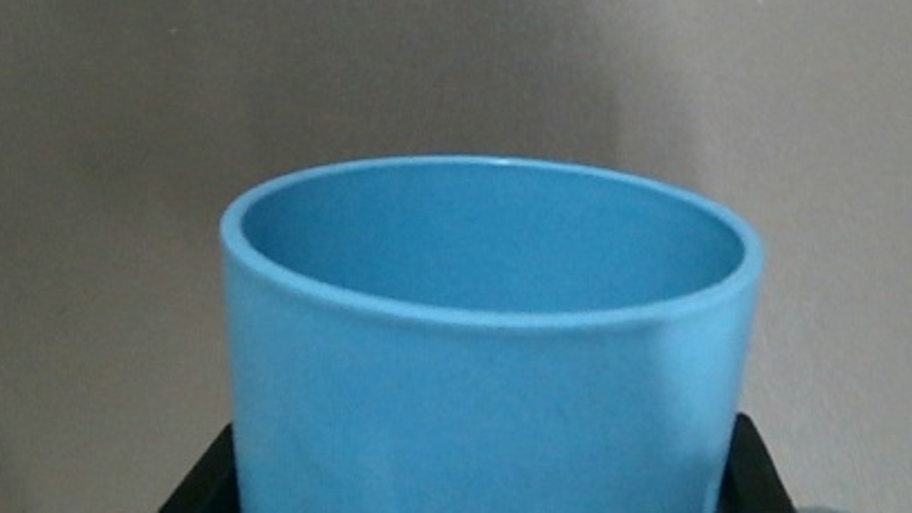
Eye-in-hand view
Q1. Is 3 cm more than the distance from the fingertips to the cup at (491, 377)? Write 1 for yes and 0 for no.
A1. 0

